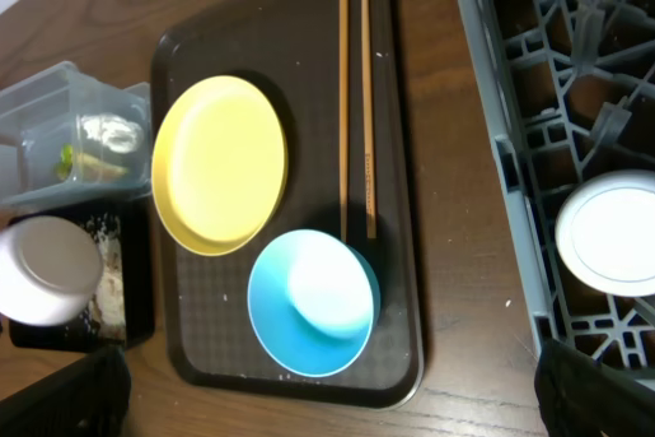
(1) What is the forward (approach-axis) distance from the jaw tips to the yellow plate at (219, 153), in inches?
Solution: About 14.3 in.
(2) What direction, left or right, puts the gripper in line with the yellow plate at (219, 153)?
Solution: Left.
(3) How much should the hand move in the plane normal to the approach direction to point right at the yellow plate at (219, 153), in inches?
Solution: Left by 4.5 in, down by 1.6 in.
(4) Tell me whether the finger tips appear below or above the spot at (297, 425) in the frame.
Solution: Above.
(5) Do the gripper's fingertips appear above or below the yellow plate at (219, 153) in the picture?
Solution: Below.
